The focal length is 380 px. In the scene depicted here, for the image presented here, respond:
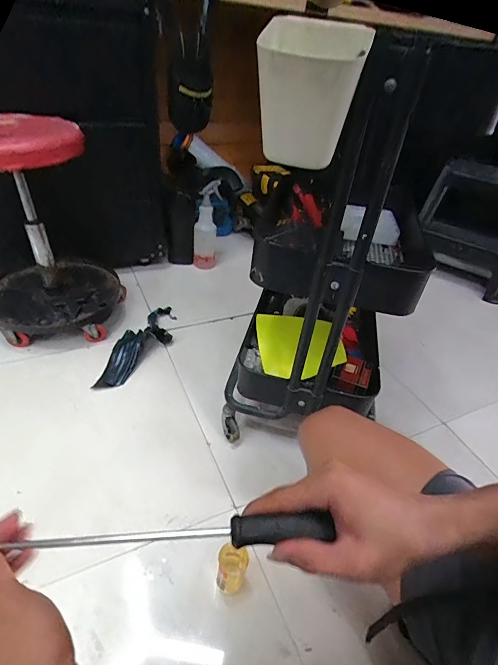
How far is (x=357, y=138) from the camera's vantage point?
1.538 feet

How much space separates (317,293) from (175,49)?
2.908ft

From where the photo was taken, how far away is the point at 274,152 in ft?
1.58

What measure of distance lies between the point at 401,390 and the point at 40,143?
113.0 cm

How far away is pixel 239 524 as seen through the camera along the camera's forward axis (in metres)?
0.31

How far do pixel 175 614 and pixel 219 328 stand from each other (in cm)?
76.7

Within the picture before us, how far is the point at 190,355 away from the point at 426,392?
74.5 cm

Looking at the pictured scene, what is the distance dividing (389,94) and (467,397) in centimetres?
103.0

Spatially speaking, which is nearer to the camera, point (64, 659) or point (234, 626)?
point (64, 659)

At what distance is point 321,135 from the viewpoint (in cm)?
43.9

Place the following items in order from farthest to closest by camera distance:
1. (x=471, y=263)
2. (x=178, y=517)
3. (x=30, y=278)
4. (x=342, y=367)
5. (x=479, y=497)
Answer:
1. (x=471, y=263)
2. (x=30, y=278)
3. (x=342, y=367)
4. (x=178, y=517)
5. (x=479, y=497)

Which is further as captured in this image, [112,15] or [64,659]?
[112,15]

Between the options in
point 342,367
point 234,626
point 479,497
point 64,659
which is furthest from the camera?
point 342,367

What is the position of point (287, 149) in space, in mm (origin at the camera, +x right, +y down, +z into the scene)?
(47, -224, 466)

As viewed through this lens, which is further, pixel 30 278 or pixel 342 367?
pixel 30 278

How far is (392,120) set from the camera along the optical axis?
508 millimetres

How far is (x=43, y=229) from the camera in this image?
40.68 inches

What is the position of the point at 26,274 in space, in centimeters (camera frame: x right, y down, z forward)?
(-70.4, -18.3, 120.0)

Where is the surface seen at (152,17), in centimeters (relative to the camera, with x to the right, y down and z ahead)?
(-26.1, -84.7, 102.3)

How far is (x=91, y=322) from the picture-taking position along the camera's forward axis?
3.553 ft

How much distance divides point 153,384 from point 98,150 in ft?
2.64

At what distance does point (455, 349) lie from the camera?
124.5 cm

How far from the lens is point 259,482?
2.766ft
